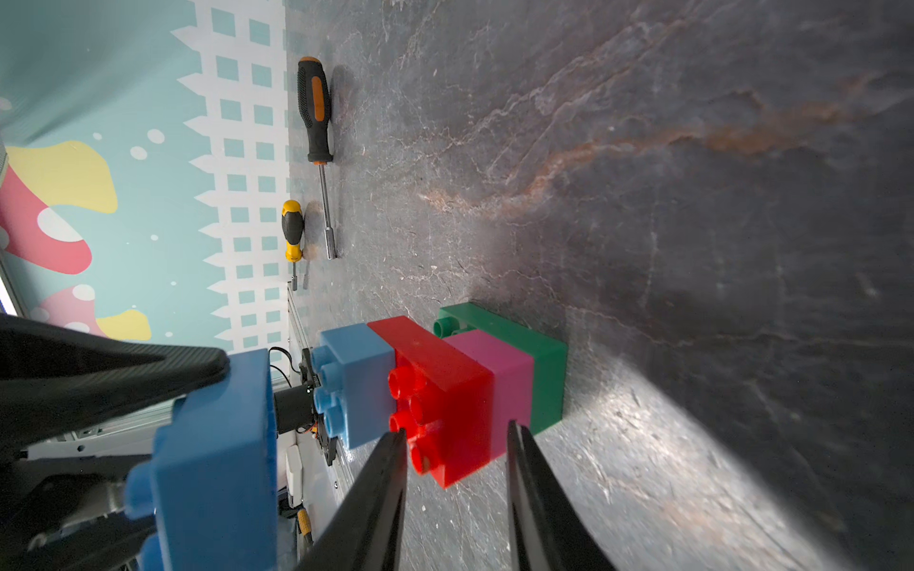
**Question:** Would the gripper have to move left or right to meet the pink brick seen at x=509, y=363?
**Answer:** right

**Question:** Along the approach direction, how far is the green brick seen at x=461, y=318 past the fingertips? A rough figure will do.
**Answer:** 0.07 m

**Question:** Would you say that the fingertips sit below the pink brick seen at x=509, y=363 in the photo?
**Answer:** yes

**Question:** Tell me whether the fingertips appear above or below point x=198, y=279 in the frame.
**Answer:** below

